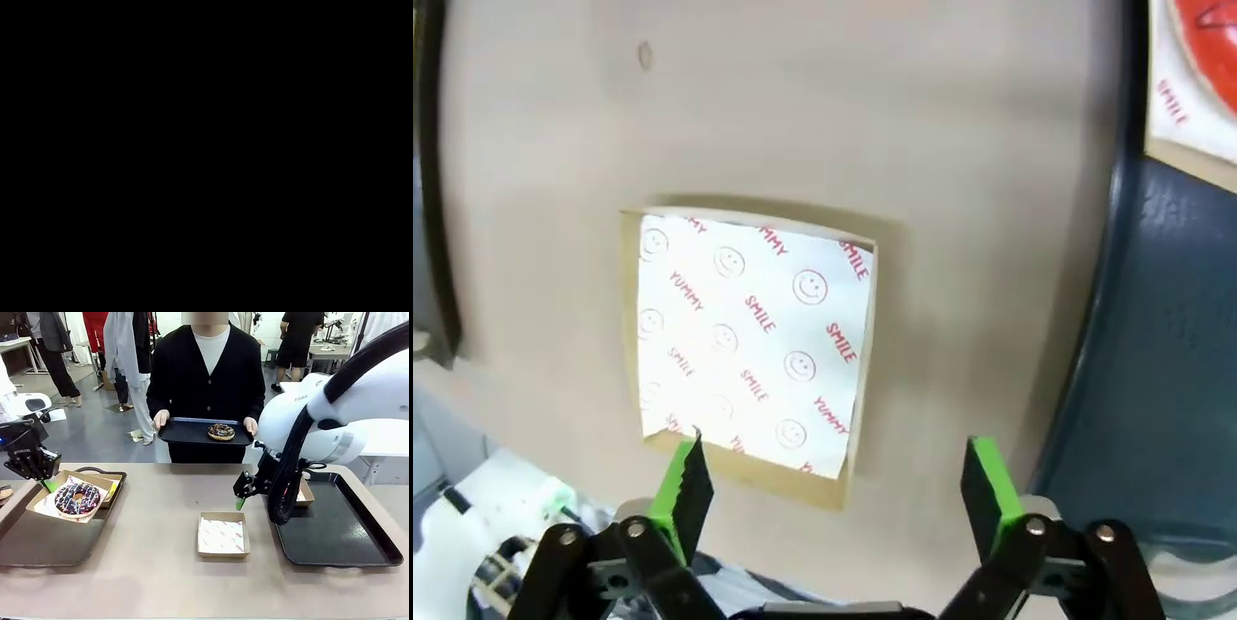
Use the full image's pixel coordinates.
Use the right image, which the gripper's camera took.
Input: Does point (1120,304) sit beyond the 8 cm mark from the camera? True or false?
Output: true
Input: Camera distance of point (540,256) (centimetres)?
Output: 28.3
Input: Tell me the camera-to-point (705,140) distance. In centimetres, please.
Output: 21.4
